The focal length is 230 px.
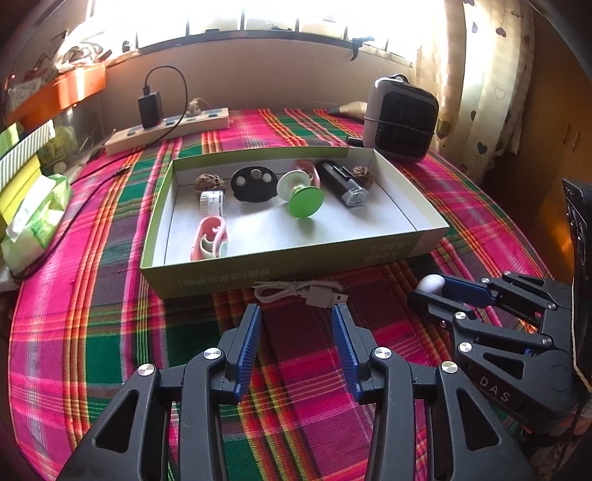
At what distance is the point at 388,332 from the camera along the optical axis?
0.14 meters

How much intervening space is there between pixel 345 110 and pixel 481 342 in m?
0.55

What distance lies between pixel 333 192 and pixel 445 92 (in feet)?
1.51

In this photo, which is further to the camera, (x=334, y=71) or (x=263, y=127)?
(x=334, y=71)

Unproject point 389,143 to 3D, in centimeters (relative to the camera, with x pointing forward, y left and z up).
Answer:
(30.4, -14.4, 16.9)

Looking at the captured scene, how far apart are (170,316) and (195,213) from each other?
10.4 cm

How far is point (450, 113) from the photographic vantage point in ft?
1.25

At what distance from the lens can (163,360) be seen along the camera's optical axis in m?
0.12

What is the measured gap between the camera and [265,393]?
0.11 metres

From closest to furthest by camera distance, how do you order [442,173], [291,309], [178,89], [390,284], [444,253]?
[291,309]
[390,284]
[444,253]
[442,173]
[178,89]

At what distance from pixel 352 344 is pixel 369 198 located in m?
0.20

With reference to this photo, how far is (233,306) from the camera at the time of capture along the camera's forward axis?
5.76 inches

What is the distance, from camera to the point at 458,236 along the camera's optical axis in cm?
22.3

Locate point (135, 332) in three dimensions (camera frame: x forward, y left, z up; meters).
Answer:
(0.122, 0.111, -0.056)

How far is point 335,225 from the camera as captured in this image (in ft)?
0.68

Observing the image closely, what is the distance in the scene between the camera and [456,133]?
2.059 ft

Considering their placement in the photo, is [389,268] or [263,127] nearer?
[389,268]

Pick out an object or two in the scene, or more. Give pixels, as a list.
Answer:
- cable [302, 291]
